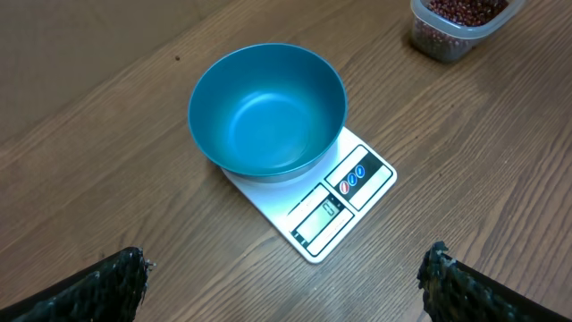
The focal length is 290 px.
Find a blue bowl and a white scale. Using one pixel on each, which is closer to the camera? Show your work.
Blue bowl: at (269, 102), depth ~ 37.7 cm
White scale: at (315, 205), depth ~ 33.7 cm
Depths: 33.7 < 37.7
Closer to the camera: white scale
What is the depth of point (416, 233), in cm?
33.5
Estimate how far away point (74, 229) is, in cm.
36.5
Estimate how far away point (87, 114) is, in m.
0.44
